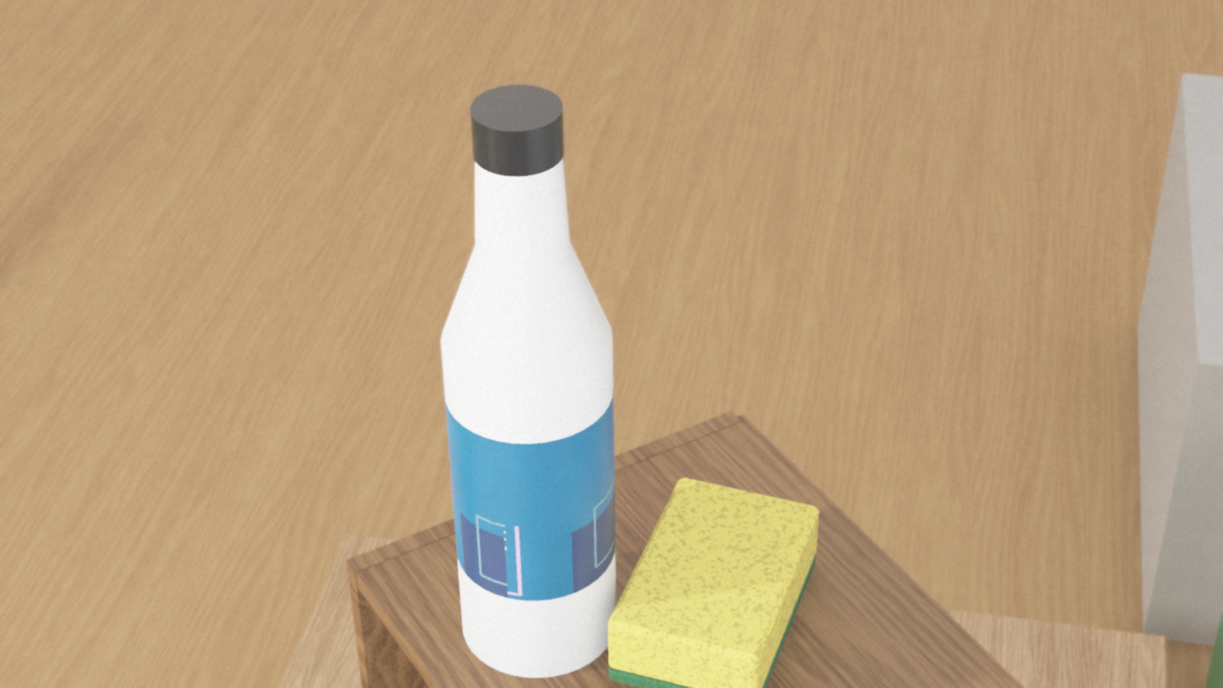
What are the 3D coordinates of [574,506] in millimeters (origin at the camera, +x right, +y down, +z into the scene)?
(-13, 58, 733)

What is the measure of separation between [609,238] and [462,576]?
9.014 feet

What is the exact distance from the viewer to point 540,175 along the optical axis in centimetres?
66.6

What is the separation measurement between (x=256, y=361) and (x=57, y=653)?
663 millimetres

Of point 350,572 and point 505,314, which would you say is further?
point 350,572

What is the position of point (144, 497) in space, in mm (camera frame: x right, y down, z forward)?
(-677, 222, 2982)

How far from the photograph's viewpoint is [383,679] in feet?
2.849

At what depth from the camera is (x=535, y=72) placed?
397.1cm

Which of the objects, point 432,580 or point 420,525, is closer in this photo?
point 432,580

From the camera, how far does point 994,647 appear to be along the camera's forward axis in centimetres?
164.3

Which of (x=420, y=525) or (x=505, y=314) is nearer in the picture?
(x=505, y=314)

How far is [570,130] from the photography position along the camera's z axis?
379.4 centimetres

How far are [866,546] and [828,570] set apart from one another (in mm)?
22

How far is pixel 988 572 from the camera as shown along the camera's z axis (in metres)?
2.836

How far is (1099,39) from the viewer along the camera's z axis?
13.285ft

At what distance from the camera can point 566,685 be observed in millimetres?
776

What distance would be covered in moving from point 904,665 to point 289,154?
3.073 meters

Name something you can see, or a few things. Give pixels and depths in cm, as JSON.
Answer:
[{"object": "bottle", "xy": [529, 407], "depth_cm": 70.1}]
